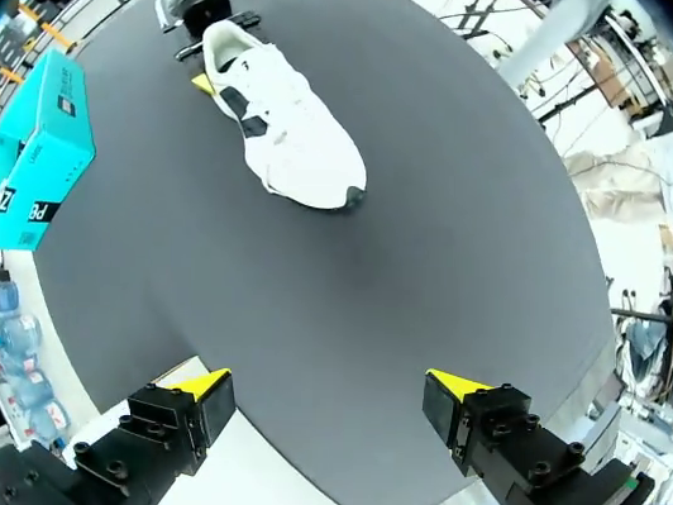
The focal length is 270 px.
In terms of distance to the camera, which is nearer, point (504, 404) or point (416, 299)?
point (504, 404)

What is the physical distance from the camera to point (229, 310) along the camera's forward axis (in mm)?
307

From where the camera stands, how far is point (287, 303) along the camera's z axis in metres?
0.31

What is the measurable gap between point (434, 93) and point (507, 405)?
413 mm

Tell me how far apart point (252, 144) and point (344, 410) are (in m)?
0.35

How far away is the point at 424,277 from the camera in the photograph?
12.61 inches

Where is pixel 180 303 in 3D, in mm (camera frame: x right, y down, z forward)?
(-205, 63, 304)

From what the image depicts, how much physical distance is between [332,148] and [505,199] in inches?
10.37

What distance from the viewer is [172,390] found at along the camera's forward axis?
72 millimetres

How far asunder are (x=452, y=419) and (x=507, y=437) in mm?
27

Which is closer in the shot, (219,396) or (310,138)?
(219,396)

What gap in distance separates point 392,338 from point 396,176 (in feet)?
0.67

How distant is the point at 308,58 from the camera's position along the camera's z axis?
0.33 metres

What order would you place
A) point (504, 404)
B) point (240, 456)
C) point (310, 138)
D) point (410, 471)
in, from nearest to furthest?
point (504, 404) < point (310, 138) < point (240, 456) < point (410, 471)

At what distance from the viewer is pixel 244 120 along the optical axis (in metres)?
0.26

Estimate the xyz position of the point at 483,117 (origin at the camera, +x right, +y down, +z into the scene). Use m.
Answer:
(0.233, -0.219, 0.338)

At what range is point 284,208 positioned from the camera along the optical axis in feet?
1.04

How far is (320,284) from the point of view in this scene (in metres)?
0.31

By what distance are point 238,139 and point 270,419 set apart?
37.8 centimetres

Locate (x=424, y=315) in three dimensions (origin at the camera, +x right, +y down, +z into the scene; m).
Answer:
(0.111, 0.078, 0.318)

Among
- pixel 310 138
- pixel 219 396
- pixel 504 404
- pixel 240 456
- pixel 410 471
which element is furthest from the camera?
pixel 410 471

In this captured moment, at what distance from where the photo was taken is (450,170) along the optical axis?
1.082ft

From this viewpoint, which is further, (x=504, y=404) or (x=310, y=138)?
(x=310, y=138)
